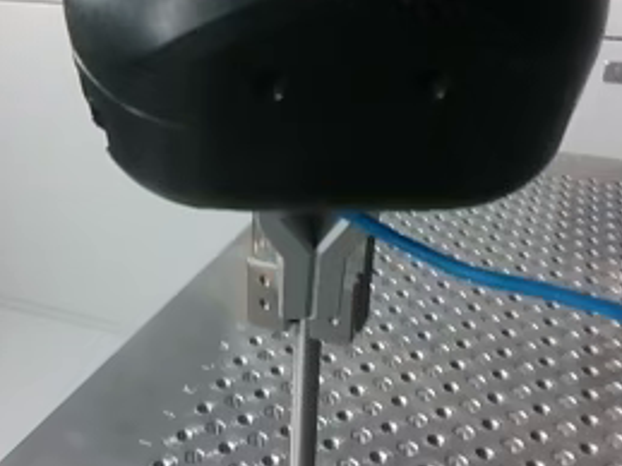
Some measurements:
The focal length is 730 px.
[request] Estimate the real-world distance between the point at (x=284, y=347) and the post located at (x=306, y=431).
[reply] Approximately 15.9 cm
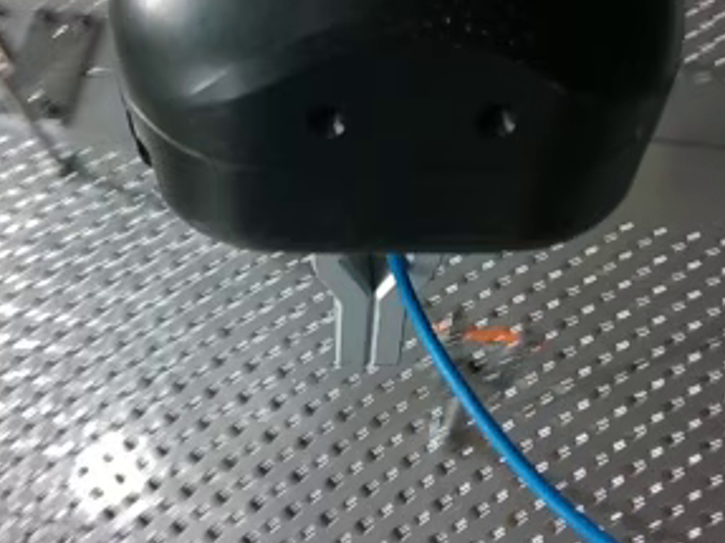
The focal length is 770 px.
[request] Estimate the real-world distance between the point at (x=97, y=380) and the point at (x=140, y=223).
[reply] Approximately 10.9 cm
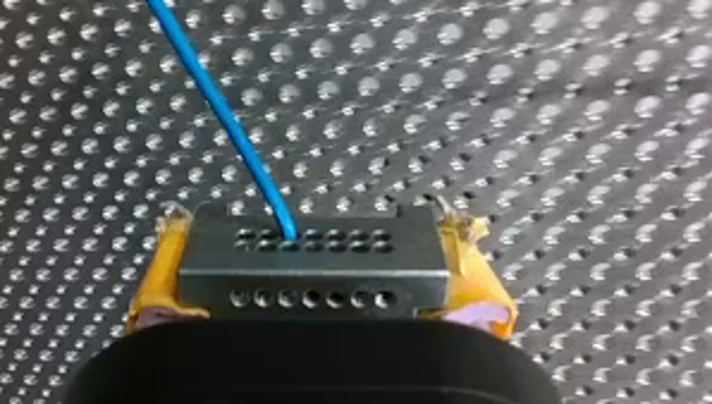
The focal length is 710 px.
[request] Estimate the real-world distance between the connector located at (x=309, y=278) and the perforated counter located at (x=584, y=84).
[reply] Approximately 23.1 cm
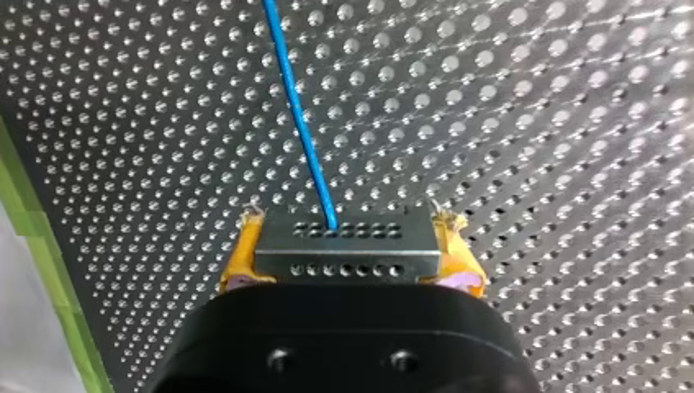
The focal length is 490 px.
[request] Estimate the real-world distance between the point at (x=228, y=233) and the grey metal connector located at (x=344, y=244).
[reply] Approximately 29.8 cm
